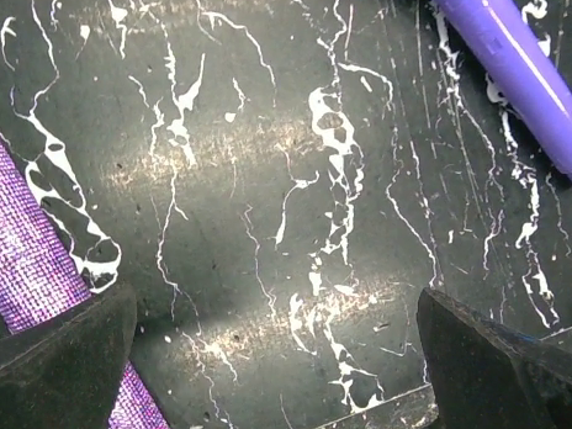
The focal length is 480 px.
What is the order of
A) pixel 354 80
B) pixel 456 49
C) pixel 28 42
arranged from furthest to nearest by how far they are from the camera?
pixel 456 49 → pixel 354 80 → pixel 28 42

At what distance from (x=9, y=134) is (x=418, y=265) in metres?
0.25

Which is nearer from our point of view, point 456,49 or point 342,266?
point 342,266

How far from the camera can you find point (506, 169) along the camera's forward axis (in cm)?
33.7

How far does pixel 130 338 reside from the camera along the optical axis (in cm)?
14.5

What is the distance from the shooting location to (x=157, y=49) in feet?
0.91

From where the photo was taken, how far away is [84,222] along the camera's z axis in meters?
0.26

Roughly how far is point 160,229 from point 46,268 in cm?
6.6

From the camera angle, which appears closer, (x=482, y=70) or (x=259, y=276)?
(x=259, y=276)

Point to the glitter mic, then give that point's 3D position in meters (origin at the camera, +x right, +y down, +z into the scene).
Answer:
[9,252], at (-0.126, 0.017, 0.216)

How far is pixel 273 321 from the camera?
28.6cm

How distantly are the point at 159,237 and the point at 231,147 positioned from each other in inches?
2.63

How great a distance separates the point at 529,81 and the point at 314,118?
14.0 centimetres

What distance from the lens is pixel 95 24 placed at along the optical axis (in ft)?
0.89

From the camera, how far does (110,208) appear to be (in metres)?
0.27

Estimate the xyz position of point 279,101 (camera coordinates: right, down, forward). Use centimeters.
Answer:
(-0.4, -6.8, 29.6)

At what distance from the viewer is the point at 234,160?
286 millimetres

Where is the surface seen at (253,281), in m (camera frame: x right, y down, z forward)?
(-0.019, 0.040, 0.285)
